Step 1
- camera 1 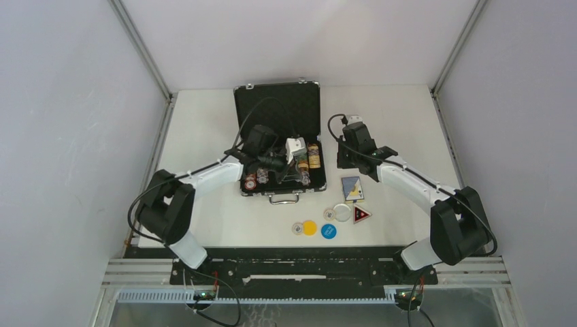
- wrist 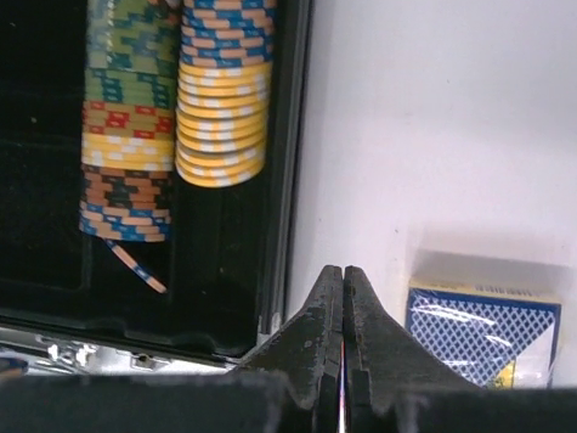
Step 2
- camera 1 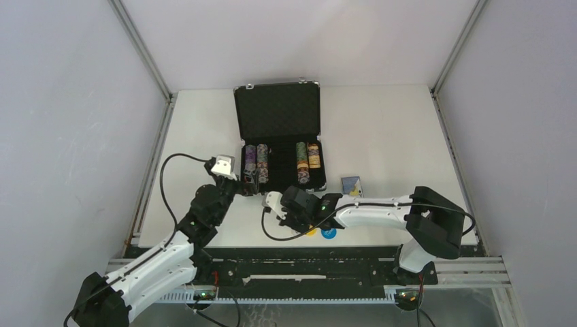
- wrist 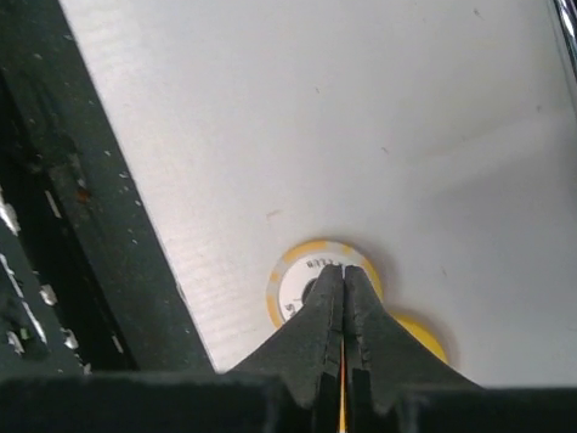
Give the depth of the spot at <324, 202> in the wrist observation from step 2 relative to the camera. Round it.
Looks like 18 cm.
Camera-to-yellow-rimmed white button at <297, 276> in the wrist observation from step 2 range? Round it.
About 18 cm.
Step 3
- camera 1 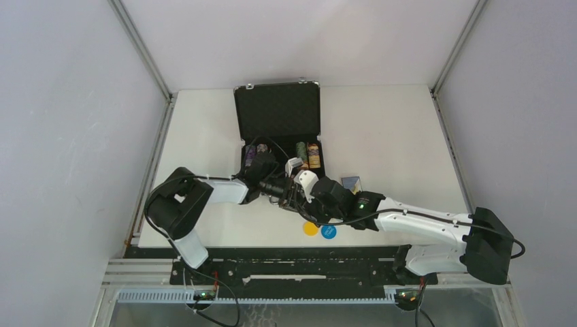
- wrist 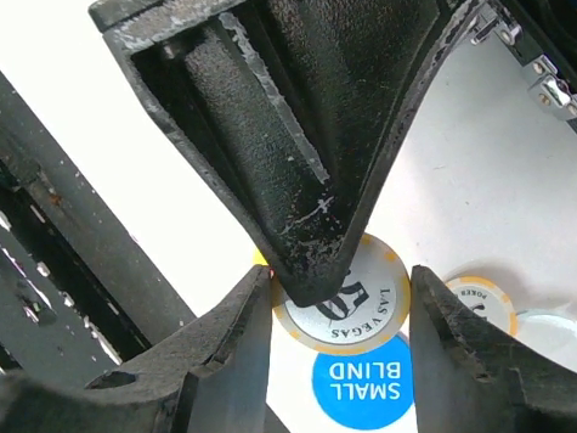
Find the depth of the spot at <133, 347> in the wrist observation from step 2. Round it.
I'd estimate 21 cm.
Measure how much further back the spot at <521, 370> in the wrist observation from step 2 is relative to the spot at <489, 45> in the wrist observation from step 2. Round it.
Looks like 3 cm.
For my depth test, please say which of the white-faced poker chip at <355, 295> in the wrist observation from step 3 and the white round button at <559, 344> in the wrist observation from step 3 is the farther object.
The white round button is farther.
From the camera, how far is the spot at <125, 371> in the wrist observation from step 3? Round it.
The camera is 8 cm from the spot at <125, 371> in the wrist observation from step 3.
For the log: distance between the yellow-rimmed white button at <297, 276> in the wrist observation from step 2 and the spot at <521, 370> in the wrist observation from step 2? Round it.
That's roughly 9 cm.
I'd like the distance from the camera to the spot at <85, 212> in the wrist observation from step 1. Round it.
It's about 24 cm away.
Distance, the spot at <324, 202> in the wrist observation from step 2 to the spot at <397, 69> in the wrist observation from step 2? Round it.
About 5 cm.
